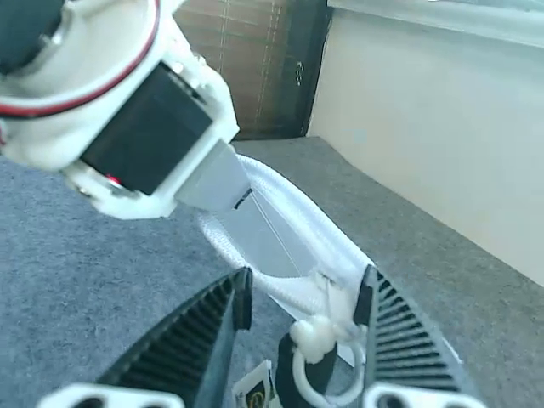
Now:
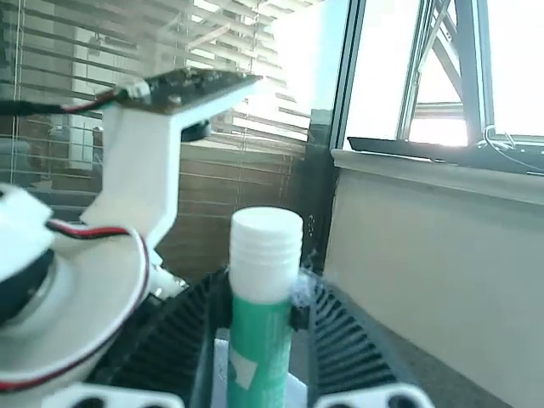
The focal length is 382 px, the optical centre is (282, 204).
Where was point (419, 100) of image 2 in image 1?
out of view
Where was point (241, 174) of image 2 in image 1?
[226, 10]
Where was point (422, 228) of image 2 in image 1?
[411, 74]
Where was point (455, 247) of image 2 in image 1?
[440, 94]
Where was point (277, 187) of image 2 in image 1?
[265, 28]
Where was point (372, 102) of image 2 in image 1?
out of view
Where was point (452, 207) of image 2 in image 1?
[445, 51]
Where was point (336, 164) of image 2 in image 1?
[329, 3]
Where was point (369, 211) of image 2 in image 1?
[360, 57]
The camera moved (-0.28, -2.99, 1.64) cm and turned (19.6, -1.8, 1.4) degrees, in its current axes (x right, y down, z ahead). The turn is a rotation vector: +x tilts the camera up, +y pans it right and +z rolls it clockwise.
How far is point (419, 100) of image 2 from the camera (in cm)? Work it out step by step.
Match in image 1: out of view, so can't triangulate
Depth by eye ≈ 84.0 cm
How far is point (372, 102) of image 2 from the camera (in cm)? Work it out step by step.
Match in image 1: out of view, so can't triangulate
Depth by eye ≈ 75.6 cm
